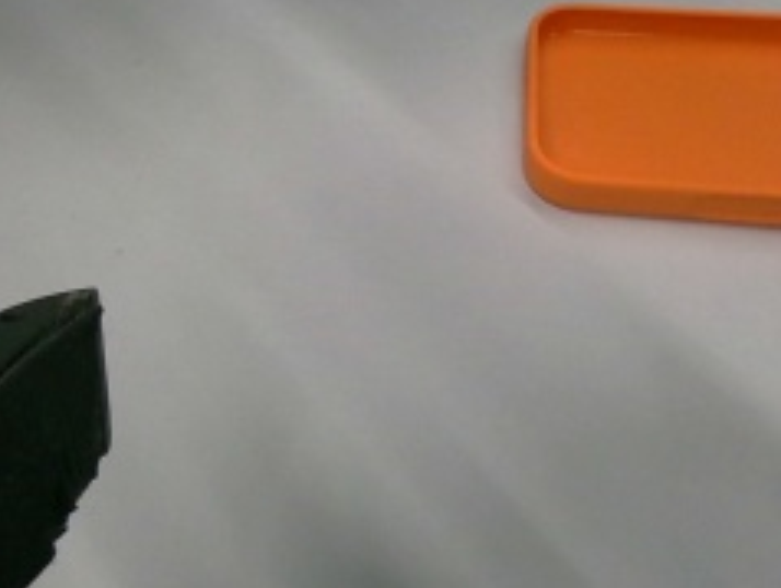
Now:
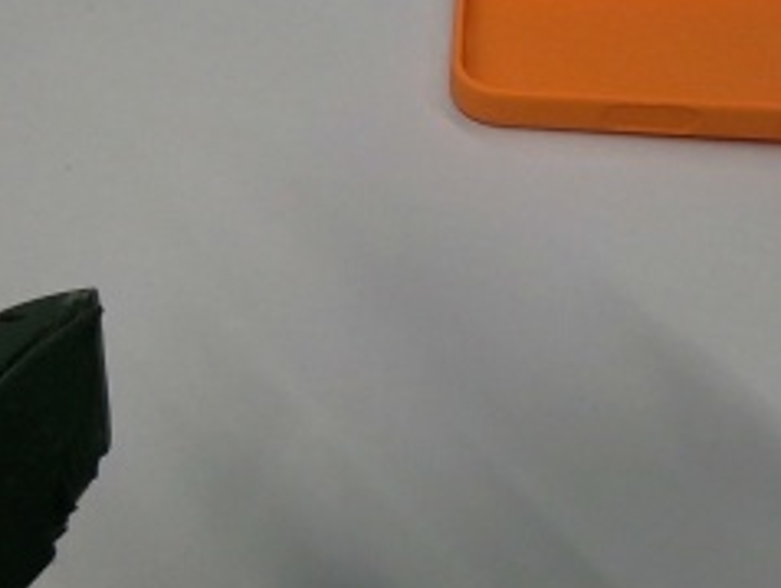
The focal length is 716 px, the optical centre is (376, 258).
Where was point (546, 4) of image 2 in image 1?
[621, 67]
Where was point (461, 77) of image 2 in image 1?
[536, 156]
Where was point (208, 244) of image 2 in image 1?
[271, 345]
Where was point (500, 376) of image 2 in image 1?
[592, 510]
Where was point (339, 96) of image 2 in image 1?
[404, 172]
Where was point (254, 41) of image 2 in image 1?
[311, 104]
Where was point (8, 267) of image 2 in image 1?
hidden
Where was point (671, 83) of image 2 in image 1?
[760, 163]
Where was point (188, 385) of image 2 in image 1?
[257, 513]
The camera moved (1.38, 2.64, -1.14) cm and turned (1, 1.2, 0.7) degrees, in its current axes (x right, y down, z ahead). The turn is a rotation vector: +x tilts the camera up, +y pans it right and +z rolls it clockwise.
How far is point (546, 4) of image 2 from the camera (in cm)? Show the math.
In image 1: (621, 67)
Lens distortion: small
Corrected for the turn = (621, 67) rotated by (-1, -1.2, -0.7) degrees = (601, 79)
Disparity in y = 79 - 4 = 75 px
Pixels from centre = 79 - 258 = -179 px
Depth = (focal length * move down - pixels from centre * move ahead) / disparity = (716 * 2.64 - (-179) * (-1.14)) / 75 = (1890.24 - 204.06) / 75 = 1686.18 / 75 = 22.5 cm
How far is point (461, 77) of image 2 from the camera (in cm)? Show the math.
In image 1: (536, 156)
Lens distortion: small
Corrected for the turn = (536, 156) rotated by (-1, -1.2, -0.7) degrees = (519, 167)
Disparity in y = 167 - 77 = 90 px
Pixels from centre = 167 - 258 = -91 px
Depth = (focal length * move down - pixels from centre * move ahead) / disparity = (716 * 2.64 - (-91) * (-1.14)) / 90 = (1890.24 - 103.74) / 90 = 1786.5 / 90 = 19.9 cm
